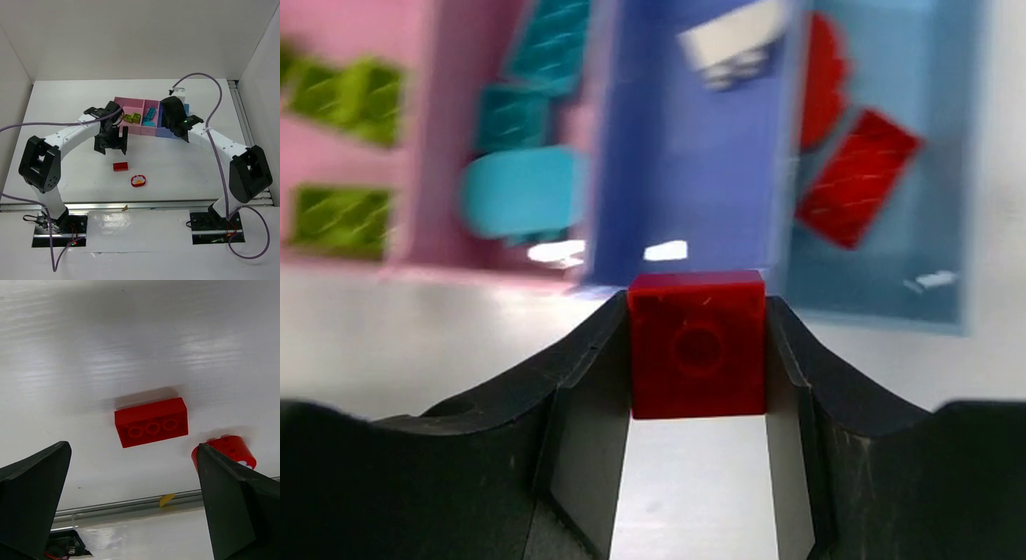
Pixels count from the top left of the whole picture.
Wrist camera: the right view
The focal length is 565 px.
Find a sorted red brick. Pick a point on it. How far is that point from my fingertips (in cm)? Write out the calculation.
Where the fingertips would meet: at (699, 307), depth ≈ 14.9 cm
Sorted red brick: at (860, 175), depth ≈ 26.4 cm
Ahead = object depth - fingertip depth = 26.4 - 14.9 = 11.5 cm
Right of the fingertips ≈ 7.1 cm
Down from the fingertips ≈ -4.7 cm
Distance = √(ahead² + right² + down²) = √(11.5² + 7.1² + (-4.7)²) = 14.3 cm
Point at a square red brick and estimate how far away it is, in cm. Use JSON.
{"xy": [697, 364], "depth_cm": 12.7}
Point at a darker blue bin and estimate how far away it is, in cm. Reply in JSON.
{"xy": [680, 170], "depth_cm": 28.7}
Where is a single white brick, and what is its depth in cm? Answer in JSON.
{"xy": [734, 39], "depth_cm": 25.6}
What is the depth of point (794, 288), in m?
0.282
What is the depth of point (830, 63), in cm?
25.6
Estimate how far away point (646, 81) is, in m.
0.284
